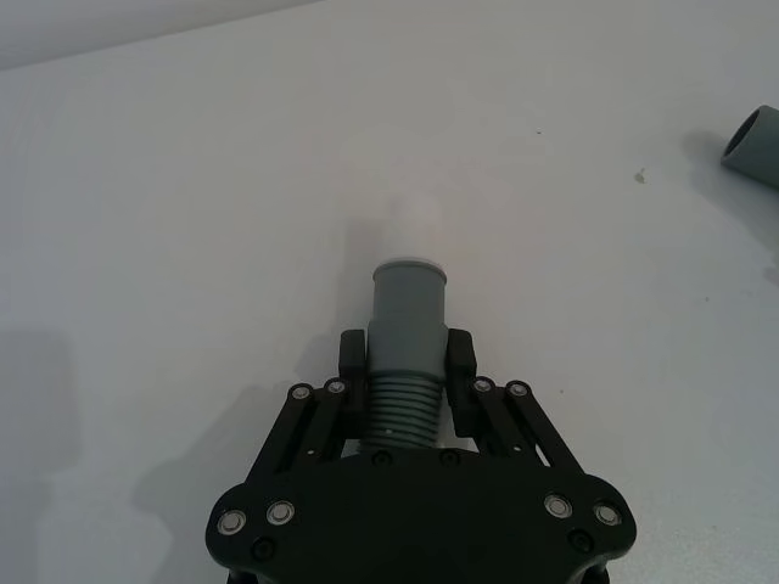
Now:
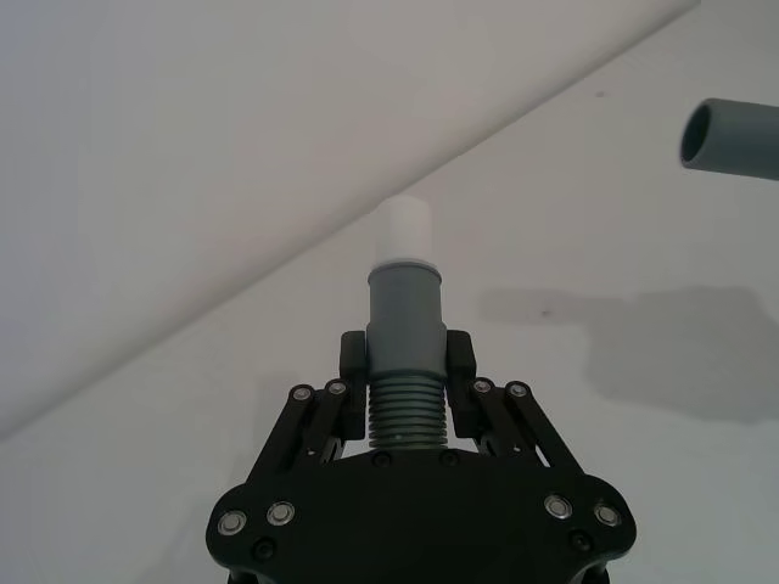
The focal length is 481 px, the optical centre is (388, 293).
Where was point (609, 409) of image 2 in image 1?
[687, 321]
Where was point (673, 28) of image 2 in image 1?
out of view
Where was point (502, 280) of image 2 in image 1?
[590, 123]
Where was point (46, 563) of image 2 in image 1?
out of view
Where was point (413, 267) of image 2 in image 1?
moved
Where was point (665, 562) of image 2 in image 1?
[716, 519]
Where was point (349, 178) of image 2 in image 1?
out of view
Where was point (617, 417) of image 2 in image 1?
[694, 334]
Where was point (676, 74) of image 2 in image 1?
out of view
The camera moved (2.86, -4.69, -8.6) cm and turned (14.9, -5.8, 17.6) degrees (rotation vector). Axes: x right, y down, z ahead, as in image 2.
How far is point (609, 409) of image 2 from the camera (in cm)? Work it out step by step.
Same point in image 1: (687, 321)
Lens distortion: small
Corrected for the turn = (687, 321) rotated by (-14.9, 5.8, -17.6) degrees = (781, 344)
Parallax in x = 781 - 609 = 172 px
Pixels from centre = 781 - 388 = 393 px
Depth = (focal length · move right - pixels from centre · move ahead) / parallax = (481 · 2.86 - 393 · (-8.6)) / 172 = (1375.66 - (-3379.8)) / 172 = 4755.46 / 172 = 27.6 cm
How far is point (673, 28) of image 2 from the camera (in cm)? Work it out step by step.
Same point in image 1: out of view, so can't triangulate
Depth ≈ 65.0 cm
